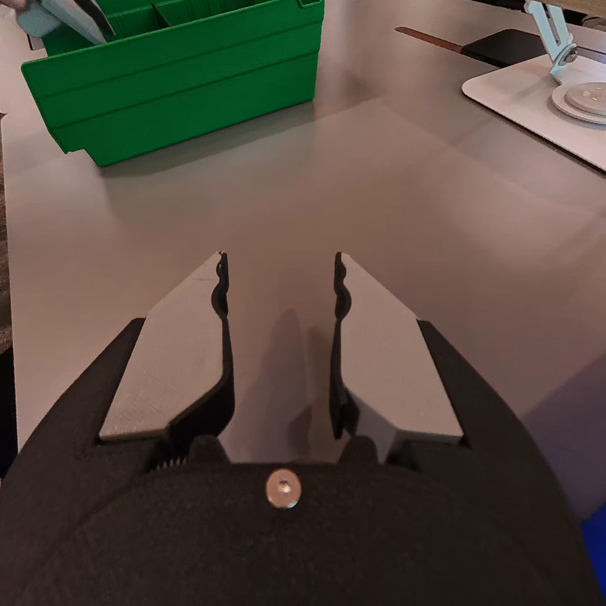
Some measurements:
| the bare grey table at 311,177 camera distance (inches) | 11 |
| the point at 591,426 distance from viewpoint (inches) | 7 |
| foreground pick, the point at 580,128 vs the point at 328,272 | point at 328,272 |
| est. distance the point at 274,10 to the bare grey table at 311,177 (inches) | 6 |
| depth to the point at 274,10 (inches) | 10 |
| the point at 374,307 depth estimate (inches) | 4 |
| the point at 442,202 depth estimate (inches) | 10 |
